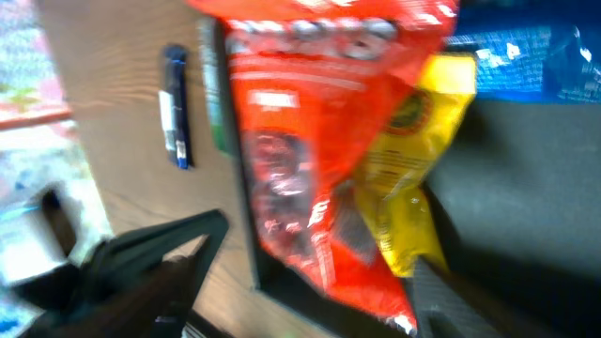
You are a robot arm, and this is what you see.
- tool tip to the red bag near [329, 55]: 9 cm
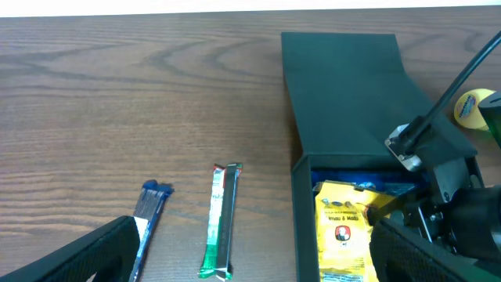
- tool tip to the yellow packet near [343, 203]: 24 cm
